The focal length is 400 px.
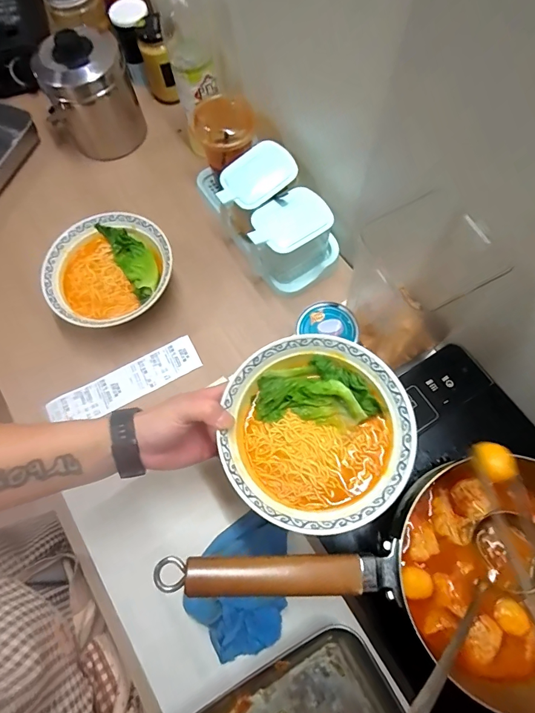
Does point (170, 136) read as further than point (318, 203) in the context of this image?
Yes

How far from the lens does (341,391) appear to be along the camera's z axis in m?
0.396

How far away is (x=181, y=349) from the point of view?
0.596 metres

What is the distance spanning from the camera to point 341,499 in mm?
381

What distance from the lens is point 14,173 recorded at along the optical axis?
0.726 metres

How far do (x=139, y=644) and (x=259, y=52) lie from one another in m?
0.842

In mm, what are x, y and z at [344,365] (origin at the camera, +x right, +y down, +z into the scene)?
(81, 9, 417)

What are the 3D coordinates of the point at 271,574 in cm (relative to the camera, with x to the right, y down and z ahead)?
(0.3, 18.6, 33.7)

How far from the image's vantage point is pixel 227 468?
36.9 cm

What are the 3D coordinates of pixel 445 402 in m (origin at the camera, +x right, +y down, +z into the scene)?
(0.216, 0.055, 0.481)

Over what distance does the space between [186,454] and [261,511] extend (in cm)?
10.8

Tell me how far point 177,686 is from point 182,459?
10.21 inches

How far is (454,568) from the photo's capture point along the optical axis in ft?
1.313

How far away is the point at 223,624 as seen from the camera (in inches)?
17.42

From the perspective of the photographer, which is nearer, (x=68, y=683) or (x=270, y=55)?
(x=68, y=683)

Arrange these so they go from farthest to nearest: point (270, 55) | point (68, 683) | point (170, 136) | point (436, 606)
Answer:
1. point (170, 136)
2. point (270, 55)
3. point (436, 606)
4. point (68, 683)

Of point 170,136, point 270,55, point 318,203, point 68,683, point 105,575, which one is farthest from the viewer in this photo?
point 170,136

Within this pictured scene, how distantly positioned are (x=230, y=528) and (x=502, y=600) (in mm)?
297

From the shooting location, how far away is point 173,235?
723 millimetres

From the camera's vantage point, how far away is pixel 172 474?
1.679 ft

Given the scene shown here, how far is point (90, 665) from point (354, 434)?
38.2 cm

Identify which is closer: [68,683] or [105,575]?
[68,683]

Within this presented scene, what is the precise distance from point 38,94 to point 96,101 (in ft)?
0.824
